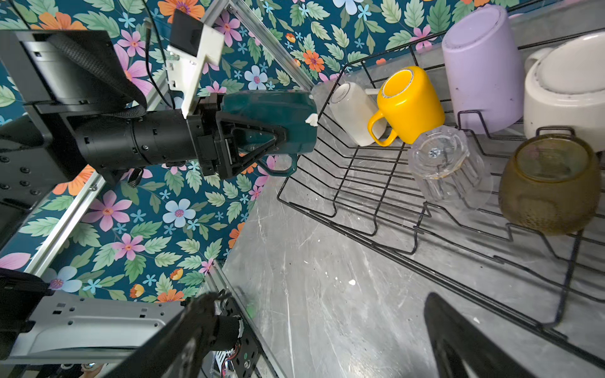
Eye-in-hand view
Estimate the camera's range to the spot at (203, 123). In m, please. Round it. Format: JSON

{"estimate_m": 0.22}

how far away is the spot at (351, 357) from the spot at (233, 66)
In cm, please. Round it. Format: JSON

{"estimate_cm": 82}

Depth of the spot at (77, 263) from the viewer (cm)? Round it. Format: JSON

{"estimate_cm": 55}

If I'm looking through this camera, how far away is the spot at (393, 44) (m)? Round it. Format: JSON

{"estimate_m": 0.57}

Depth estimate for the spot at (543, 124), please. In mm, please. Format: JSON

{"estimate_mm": 221}

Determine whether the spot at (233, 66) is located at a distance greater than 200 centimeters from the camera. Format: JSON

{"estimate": false}

